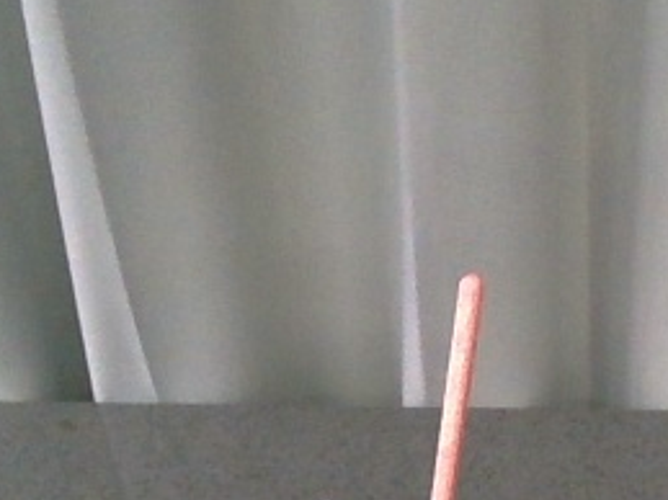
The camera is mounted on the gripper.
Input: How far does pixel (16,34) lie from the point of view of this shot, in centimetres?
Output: 63.3 centimetres
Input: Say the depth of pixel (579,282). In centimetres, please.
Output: 62.2 centimetres
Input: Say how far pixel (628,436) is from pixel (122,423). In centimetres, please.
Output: 31.7 centimetres
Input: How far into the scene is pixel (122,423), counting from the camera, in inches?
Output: 26.5 inches
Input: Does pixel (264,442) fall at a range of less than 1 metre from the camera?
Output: yep
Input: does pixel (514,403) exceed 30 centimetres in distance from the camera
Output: yep
